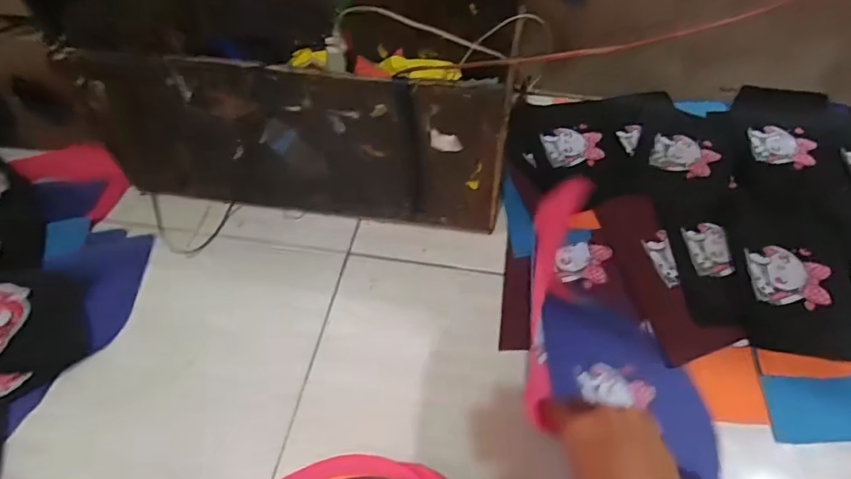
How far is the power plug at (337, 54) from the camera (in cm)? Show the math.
Edges: (337, 30), (339, 73)
Actual size ≈ 5.8 cm
Size in the image = √((339 − 337)² + (73 − 30)²) = 43 px
Focal length ≈ 490 px
Depth = focal length × actual size ÷ size in the image = 490 × 5.8 ÷ 43 = 66.1 cm
